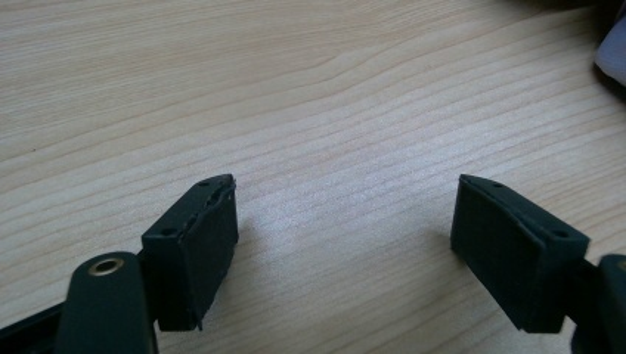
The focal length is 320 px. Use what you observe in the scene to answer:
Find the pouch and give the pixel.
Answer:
(611, 56)

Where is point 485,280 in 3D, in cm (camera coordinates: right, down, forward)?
(4.2, 2.6, 7.9)

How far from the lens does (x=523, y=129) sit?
0.425 feet

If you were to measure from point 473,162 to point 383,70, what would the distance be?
5.7cm

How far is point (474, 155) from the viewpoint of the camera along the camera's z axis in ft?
0.41

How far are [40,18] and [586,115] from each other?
0.26 meters

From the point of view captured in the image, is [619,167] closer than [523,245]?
No

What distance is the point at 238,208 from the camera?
114mm

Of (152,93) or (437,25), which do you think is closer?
(152,93)

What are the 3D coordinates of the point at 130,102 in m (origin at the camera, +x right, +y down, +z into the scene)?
(-0.078, -0.032, 0.137)

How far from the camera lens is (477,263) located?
3.19 inches

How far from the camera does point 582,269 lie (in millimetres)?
61

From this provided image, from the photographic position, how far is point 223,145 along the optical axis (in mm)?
126

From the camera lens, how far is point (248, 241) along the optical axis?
10.8 centimetres

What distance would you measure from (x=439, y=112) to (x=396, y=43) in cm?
4.5

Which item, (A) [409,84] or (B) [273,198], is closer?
(B) [273,198]

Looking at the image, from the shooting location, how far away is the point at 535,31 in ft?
0.52

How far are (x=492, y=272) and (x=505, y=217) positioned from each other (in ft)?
0.05
